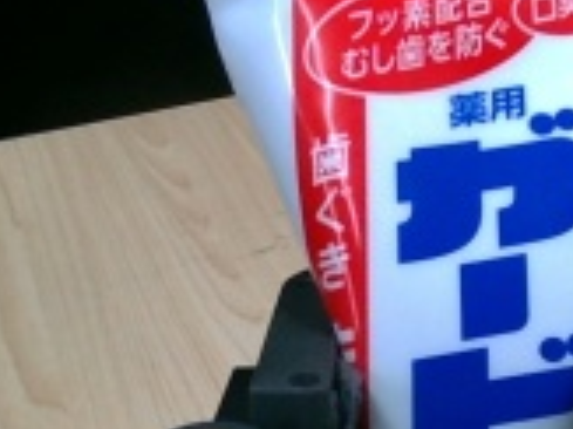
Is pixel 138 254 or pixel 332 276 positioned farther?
pixel 138 254

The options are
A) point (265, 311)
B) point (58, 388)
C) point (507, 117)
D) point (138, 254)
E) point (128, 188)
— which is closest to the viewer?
point (507, 117)

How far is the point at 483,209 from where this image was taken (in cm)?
7.4

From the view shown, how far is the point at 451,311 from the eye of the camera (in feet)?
0.25

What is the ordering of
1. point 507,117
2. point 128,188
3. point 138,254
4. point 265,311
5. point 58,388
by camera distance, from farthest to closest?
1. point 128,188
2. point 138,254
3. point 265,311
4. point 58,388
5. point 507,117

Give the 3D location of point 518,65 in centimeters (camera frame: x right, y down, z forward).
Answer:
(2.2, -1.4, 7.1)

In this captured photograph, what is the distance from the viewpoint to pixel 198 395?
347 millimetres

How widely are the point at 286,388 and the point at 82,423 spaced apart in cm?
28.9

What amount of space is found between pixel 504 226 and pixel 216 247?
0.35 m

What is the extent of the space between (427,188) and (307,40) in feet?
0.06

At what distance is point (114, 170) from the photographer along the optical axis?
18.81 inches

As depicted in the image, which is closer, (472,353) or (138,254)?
(472,353)

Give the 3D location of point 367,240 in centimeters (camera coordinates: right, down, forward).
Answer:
(0.8, 0.3, 7.6)

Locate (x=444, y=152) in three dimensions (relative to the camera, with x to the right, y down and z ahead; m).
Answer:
(0.015, -0.006, 0.073)

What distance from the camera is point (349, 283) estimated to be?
0.08 m

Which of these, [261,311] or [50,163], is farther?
[50,163]

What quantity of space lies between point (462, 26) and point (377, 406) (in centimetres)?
3.9

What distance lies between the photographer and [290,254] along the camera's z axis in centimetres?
42.0

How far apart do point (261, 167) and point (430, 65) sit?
1.355 feet

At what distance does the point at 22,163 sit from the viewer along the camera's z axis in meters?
0.48

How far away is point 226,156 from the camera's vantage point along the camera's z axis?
491 mm

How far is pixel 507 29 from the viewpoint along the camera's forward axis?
0.07 metres
